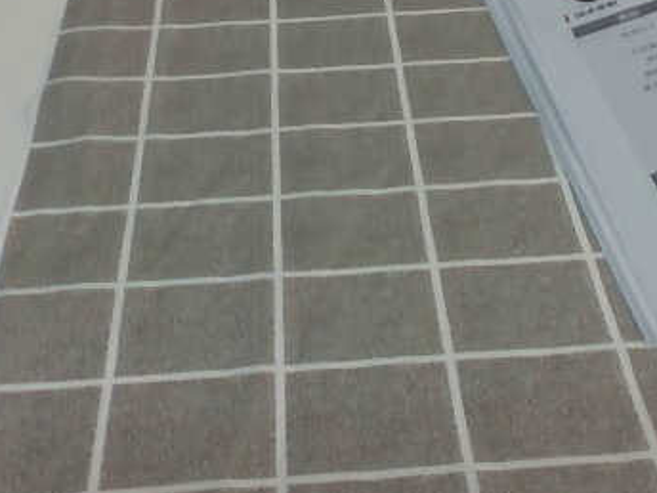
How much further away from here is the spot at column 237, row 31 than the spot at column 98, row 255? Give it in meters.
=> 0.101 metres
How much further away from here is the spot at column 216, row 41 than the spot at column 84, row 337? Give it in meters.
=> 0.124 metres
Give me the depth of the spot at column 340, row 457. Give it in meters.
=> 0.315 metres
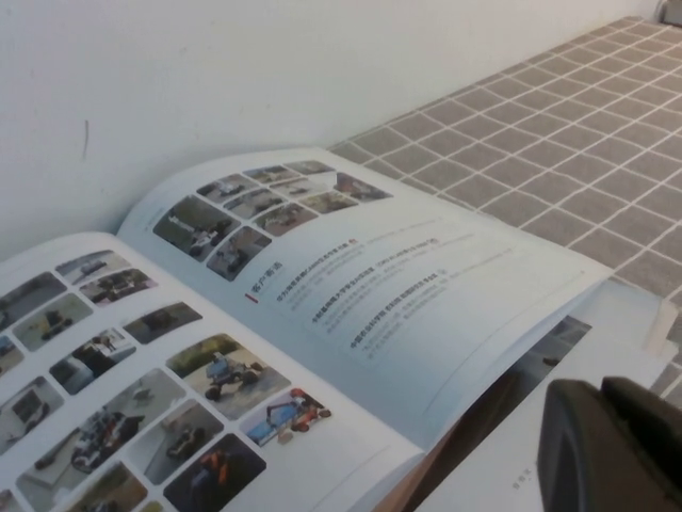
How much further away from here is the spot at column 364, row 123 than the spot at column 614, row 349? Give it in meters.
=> 0.238 metres
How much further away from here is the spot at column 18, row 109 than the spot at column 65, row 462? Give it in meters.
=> 0.098 metres
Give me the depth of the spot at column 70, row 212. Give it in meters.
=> 0.472 metres
